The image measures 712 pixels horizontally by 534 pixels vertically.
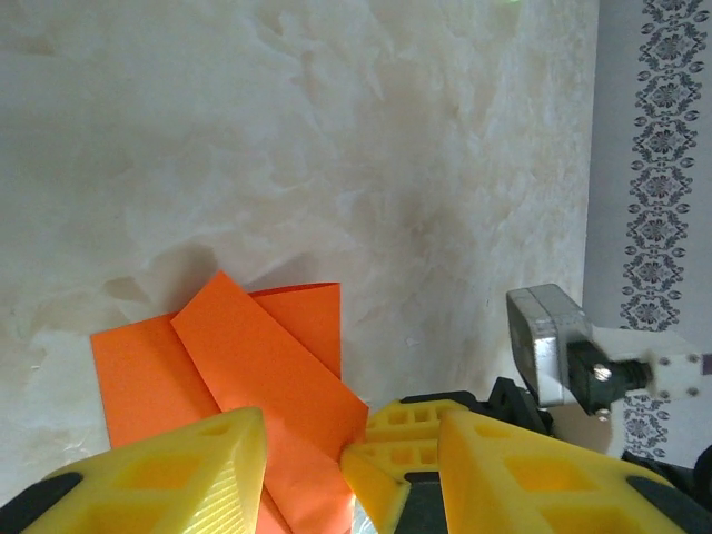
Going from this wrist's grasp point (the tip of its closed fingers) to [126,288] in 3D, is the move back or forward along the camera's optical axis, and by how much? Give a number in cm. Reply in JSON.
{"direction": "forward", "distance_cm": 4.4}

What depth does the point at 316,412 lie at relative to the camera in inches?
7.59

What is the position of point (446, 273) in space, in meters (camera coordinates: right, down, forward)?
(0.067, 0.002, 0.299)

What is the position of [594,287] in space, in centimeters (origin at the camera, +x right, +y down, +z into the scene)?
(37.3, 2.5, 65.9)

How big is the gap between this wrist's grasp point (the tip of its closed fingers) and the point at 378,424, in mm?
126

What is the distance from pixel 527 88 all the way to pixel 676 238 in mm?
370

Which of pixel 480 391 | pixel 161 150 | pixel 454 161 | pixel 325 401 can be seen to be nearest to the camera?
pixel 161 150

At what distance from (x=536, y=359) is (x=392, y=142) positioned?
0.134 m

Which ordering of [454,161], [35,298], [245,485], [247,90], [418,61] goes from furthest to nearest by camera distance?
[454,161], [418,61], [247,90], [35,298], [245,485]

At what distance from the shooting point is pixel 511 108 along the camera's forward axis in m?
0.359

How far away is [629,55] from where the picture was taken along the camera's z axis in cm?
59.1

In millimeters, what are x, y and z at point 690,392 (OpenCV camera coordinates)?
(126, 45, 159)

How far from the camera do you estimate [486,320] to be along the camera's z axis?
0.359 meters

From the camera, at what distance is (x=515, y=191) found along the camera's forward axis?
383 millimetres

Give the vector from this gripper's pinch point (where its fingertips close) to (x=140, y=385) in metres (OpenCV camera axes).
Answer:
(-0.070, 0.004, 0.050)

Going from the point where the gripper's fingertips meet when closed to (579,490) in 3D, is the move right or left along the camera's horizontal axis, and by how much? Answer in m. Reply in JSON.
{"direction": "right", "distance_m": 0.032}

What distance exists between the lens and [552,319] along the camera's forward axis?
0.170 meters

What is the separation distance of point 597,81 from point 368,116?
1.833 ft

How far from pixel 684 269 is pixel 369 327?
1.854 feet

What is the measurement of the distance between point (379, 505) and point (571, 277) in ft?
1.509

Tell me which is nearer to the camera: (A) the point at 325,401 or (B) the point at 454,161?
(A) the point at 325,401

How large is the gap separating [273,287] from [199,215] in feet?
0.146

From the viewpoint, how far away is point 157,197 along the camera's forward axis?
143mm

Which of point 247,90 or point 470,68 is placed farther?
point 470,68

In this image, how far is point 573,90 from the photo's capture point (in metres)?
0.493

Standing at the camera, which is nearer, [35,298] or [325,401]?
[35,298]

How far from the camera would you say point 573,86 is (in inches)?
19.34
